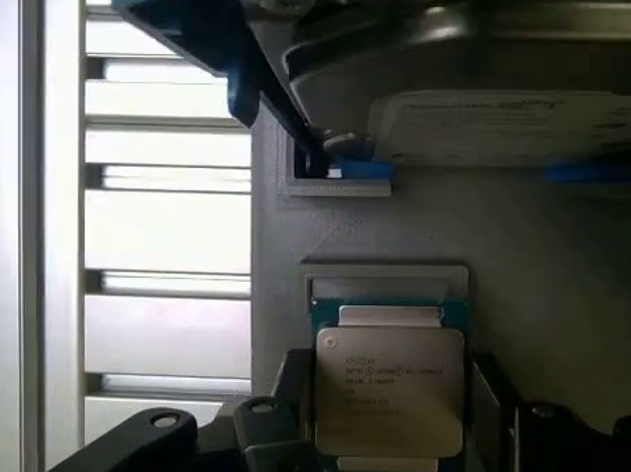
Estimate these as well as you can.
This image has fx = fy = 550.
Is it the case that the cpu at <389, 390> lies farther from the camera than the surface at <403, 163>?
No.

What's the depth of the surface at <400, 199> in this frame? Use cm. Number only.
19.0

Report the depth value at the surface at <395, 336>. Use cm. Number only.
14.7

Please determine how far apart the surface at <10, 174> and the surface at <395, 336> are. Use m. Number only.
0.155

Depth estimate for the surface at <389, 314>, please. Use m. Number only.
0.155

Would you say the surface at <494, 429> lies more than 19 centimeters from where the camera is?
No.

